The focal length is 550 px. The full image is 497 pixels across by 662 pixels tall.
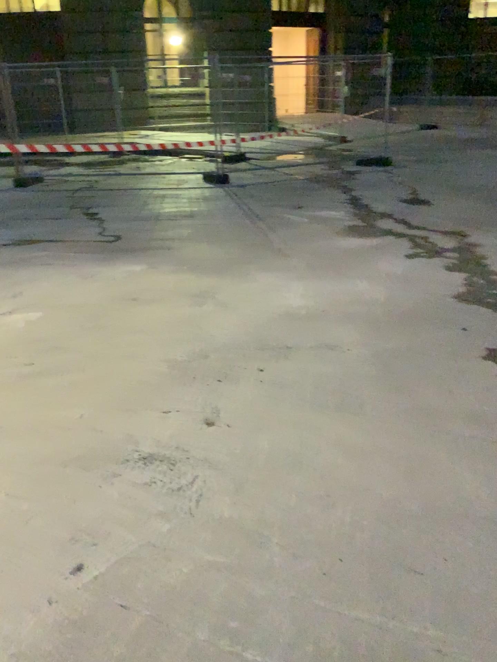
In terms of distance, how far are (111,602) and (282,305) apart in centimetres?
263

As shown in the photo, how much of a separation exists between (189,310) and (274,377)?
1.19m

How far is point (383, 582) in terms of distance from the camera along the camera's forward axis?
174cm

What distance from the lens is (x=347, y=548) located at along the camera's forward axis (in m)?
1.87

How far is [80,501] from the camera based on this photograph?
2.09 metres

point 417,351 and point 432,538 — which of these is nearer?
point 432,538

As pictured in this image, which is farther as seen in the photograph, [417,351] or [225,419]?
[417,351]

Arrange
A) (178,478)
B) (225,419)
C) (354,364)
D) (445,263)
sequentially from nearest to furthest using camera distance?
(178,478) → (225,419) → (354,364) → (445,263)

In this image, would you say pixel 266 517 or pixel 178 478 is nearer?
pixel 266 517

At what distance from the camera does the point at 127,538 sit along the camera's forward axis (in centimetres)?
191

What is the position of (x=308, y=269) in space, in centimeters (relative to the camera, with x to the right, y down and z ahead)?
(53, -48, 483)

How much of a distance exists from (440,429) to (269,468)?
0.84 metres

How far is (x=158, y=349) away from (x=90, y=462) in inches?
45.4

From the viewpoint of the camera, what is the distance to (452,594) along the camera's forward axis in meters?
1.69

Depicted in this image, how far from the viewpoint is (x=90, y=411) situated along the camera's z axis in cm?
270

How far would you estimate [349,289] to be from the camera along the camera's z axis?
430 centimetres

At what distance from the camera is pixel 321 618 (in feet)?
5.32

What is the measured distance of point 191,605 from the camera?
1.66 metres

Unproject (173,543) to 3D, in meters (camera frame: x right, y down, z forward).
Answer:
(-0.25, 0.75, 1.89)

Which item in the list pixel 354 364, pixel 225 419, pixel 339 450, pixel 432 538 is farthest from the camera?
pixel 354 364

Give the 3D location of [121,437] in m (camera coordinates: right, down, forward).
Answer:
(-0.57, 0.51, 2.49)

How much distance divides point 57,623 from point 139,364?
1699 mm

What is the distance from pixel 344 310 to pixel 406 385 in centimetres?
110
